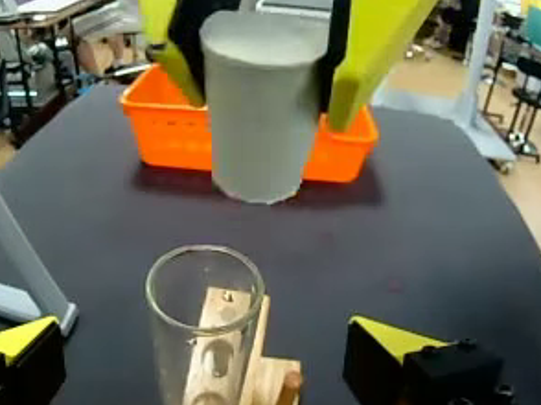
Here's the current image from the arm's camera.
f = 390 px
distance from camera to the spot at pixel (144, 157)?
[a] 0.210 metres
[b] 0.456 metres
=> [b] 0.456 metres
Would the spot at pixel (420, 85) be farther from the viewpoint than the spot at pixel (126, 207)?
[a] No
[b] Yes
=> [b] Yes
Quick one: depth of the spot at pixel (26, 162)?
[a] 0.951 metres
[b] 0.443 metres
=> [b] 0.443 metres
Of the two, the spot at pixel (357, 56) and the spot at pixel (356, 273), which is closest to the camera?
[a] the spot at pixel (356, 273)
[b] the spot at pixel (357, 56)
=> [b] the spot at pixel (357, 56)
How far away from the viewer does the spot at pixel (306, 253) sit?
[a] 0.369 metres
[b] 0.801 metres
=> [a] 0.369 metres
